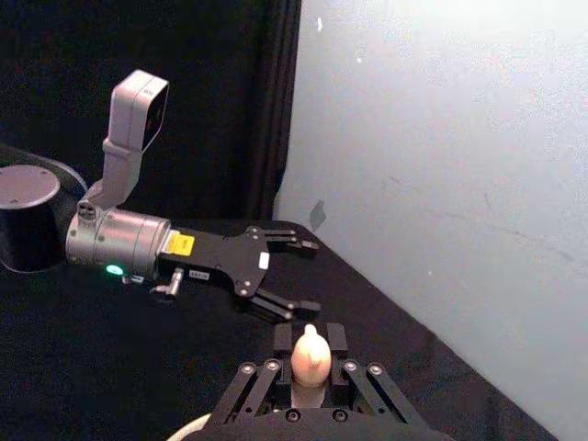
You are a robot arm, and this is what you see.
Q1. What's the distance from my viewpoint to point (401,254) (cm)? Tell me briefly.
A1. 57.3 cm from the camera.

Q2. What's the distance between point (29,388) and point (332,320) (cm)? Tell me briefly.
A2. About 34.3 cm apart.

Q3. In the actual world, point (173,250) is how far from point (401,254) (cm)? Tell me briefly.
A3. Roughly 37.6 cm in a straight line.

